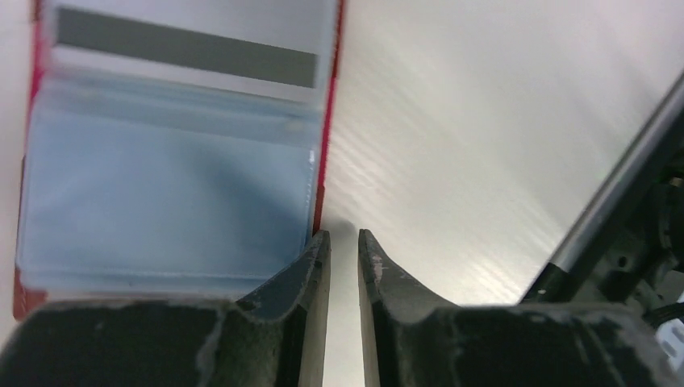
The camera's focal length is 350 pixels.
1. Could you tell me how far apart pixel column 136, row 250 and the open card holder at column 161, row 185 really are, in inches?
About 1.0 inches.
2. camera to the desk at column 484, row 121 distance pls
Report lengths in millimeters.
It's roughly 166 millimeters from the lens.
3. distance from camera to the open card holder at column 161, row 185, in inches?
About 5.1 inches from the camera.
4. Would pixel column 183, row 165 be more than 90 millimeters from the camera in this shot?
Yep
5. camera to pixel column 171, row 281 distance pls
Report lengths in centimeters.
I'd estimate 13.5 centimeters.
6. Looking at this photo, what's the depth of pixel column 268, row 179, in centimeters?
14.1 centimeters.
